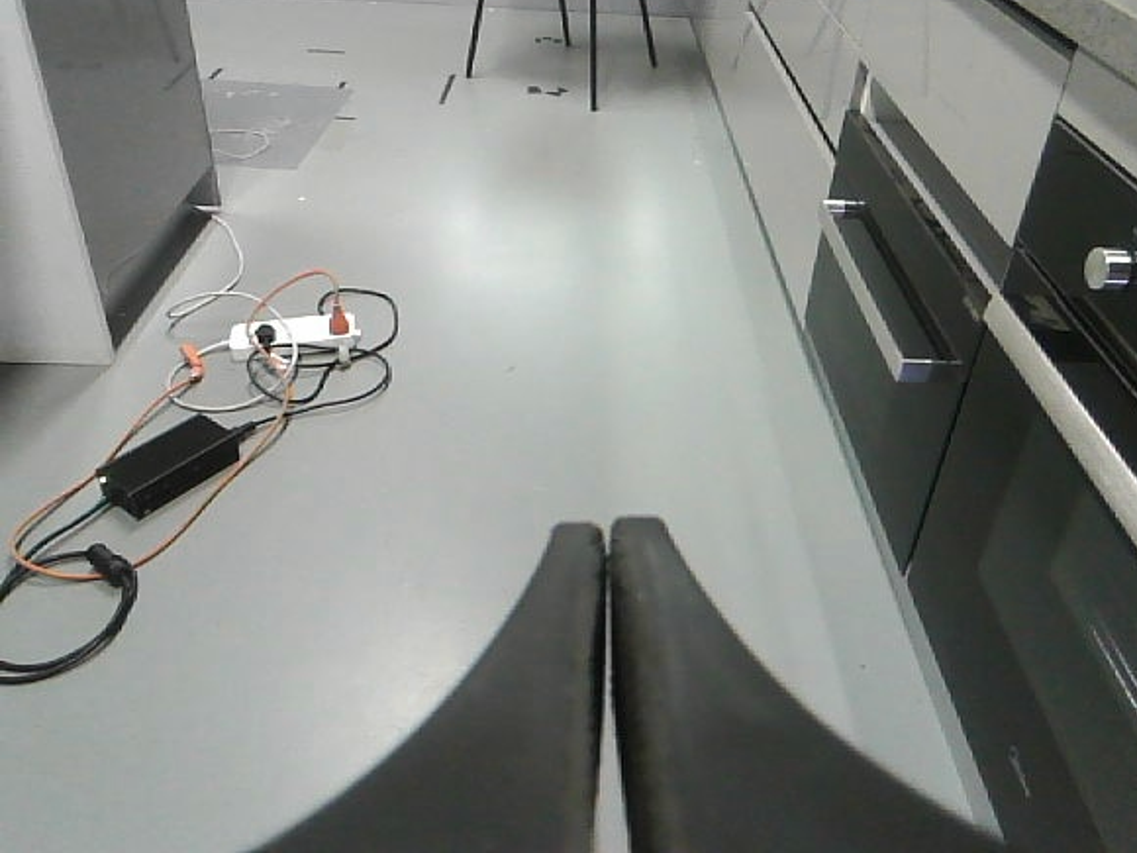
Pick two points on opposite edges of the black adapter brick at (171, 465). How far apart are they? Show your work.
True span ≈ 9.4 cm
Opposite edges: (154, 437), (185, 489)
Apparent span = √((185 − 154)² + (489 − 437)²) = 61 px
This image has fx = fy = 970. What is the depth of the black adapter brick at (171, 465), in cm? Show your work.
Depth = focal length × true span / apparent span = 970 × 9.4 / 61 = 149.5 cm
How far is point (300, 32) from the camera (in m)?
3.36
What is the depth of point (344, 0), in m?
3.74
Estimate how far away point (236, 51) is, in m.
3.16
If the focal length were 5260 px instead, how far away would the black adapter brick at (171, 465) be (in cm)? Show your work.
Depth = focal length × true span / apparent span = 5260 × 9.4 / 61 = 810.6 cm
